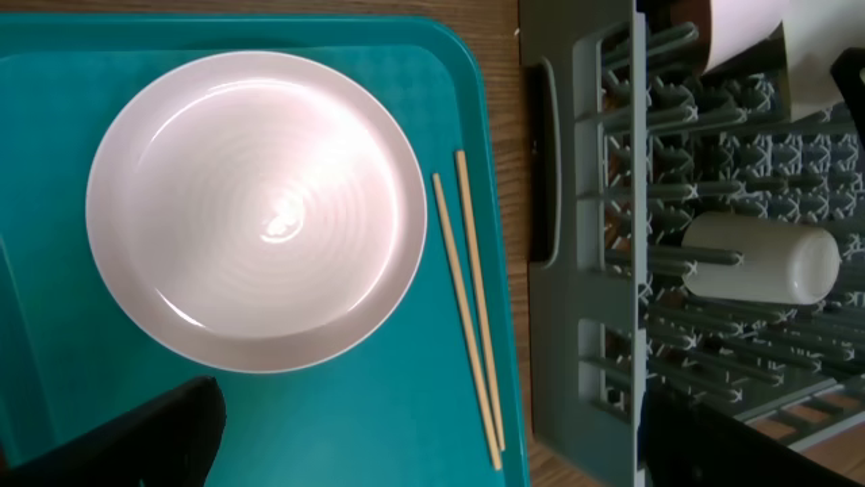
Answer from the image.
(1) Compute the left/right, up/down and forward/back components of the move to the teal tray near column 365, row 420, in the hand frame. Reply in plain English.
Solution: Estimate: 0.047 m left, 0.172 m down and 0.150 m forward.
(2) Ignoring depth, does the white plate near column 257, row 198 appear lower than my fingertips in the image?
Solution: No.
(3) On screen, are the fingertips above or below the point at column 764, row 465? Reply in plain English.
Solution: The fingertips appear above the point at column 764, row 465 in the image.
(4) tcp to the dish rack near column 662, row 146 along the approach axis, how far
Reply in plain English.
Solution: 0.308 m.
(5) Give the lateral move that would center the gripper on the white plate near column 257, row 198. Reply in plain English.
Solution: About 0.105 m left.
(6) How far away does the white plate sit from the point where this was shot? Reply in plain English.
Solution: Looks like 0.263 m.
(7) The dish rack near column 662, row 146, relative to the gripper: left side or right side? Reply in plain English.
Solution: Should be right.
